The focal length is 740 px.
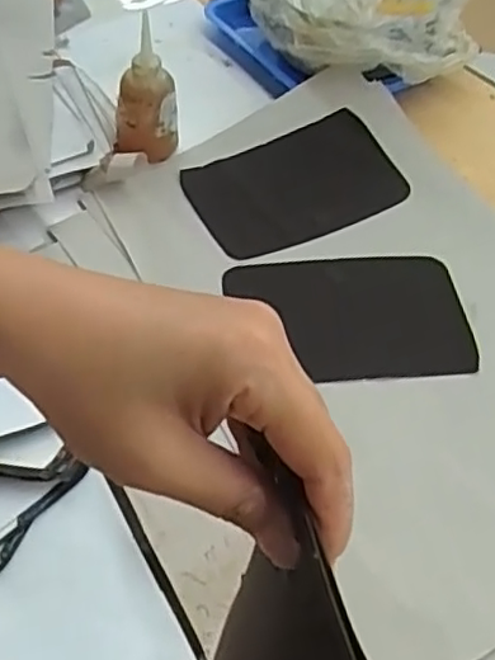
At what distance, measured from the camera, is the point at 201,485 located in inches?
8.69

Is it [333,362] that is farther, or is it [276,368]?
[333,362]

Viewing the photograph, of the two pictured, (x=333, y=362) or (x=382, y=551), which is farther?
(x=333, y=362)

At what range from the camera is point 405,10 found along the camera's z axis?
0.78m

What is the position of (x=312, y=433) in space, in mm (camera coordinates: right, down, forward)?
(19, 29, 213)

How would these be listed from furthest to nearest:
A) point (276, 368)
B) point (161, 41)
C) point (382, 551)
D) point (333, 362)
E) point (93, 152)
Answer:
1. point (161, 41)
2. point (93, 152)
3. point (333, 362)
4. point (382, 551)
5. point (276, 368)

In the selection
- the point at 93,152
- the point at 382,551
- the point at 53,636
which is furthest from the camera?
the point at 93,152

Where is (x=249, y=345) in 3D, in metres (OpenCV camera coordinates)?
(0.001, 0.004, 0.211)

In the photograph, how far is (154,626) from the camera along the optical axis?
52.1 cm

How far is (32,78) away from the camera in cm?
82.1

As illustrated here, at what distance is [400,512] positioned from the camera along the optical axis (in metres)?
0.58

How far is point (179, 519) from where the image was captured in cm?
57.5

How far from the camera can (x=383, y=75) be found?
2.853 ft

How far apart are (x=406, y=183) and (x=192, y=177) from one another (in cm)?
22.7

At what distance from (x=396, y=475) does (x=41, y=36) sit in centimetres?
63.8

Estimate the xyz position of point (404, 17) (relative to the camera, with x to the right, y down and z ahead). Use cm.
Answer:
(17.1, -34.1, 78.4)

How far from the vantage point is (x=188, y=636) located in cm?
52.3

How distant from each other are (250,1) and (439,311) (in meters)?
0.47

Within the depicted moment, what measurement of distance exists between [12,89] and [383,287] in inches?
19.25

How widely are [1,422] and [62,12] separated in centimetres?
59.7

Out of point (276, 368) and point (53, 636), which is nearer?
point (276, 368)

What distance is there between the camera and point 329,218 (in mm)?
748

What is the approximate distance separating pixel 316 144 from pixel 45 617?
52.6cm
